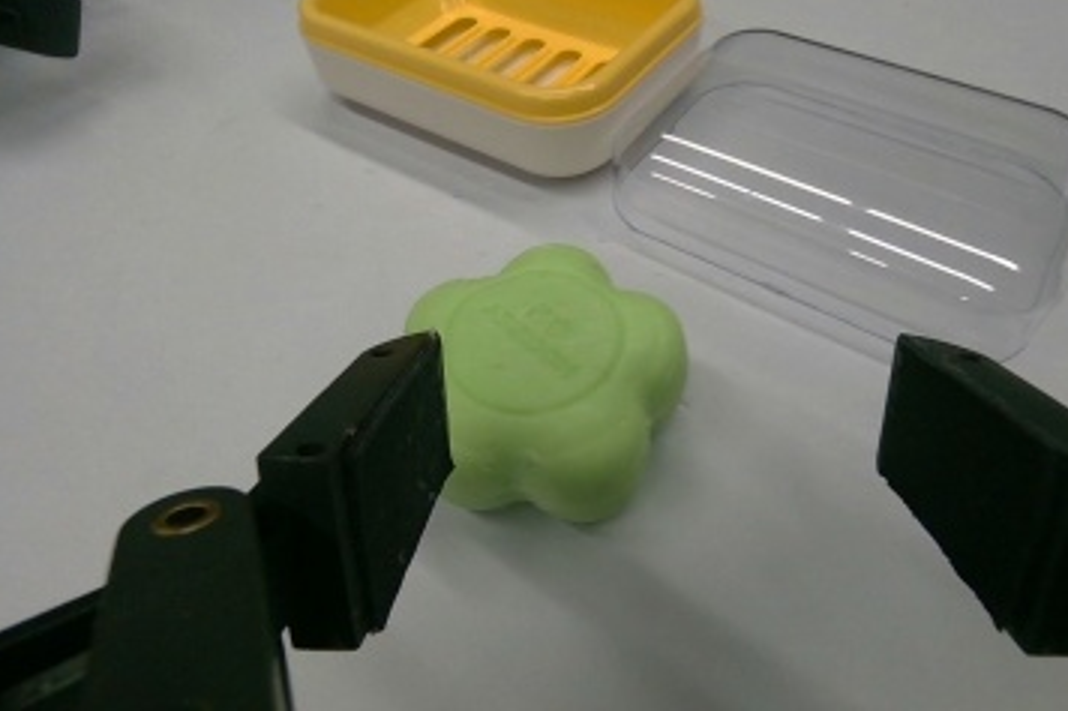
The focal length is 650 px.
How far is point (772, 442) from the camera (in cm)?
16.0
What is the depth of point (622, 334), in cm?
13.8
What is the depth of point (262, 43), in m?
0.28
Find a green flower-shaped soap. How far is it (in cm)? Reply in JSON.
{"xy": [553, 379], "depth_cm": 13.1}
